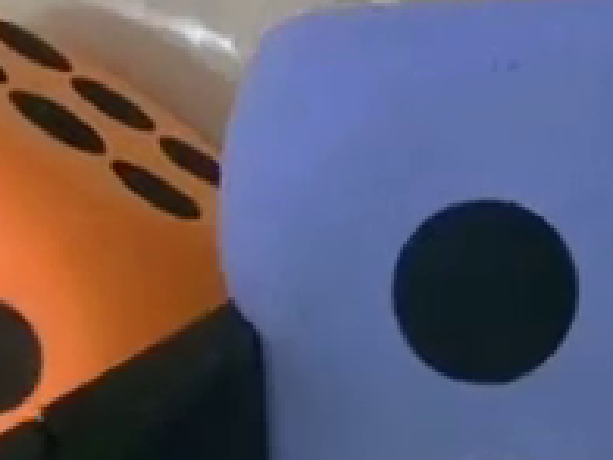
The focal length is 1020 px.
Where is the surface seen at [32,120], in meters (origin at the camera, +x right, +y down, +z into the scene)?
(-0.041, -0.017, 0.167)

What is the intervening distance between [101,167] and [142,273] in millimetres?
21

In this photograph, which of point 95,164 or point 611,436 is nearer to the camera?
point 611,436

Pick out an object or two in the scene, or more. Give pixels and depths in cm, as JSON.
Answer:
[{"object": "purple foam die", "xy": [602, 392], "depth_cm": 9.2}]

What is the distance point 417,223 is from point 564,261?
14 mm

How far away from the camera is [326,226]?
0.095 meters

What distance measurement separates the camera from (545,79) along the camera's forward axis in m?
0.089

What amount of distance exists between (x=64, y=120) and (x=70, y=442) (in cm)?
10.5

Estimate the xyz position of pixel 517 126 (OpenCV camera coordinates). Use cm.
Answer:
(1.9, -0.9, 9.0)

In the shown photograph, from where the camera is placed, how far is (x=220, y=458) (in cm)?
8.9

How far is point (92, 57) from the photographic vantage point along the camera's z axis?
0.229 m

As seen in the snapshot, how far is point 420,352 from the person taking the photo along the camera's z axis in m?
0.095

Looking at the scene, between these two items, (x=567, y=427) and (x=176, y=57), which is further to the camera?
(x=176, y=57)

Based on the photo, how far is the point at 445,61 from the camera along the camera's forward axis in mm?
91

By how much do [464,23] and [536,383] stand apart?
0.034m

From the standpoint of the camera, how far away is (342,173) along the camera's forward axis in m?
0.094

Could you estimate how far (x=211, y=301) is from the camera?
16.3 cm
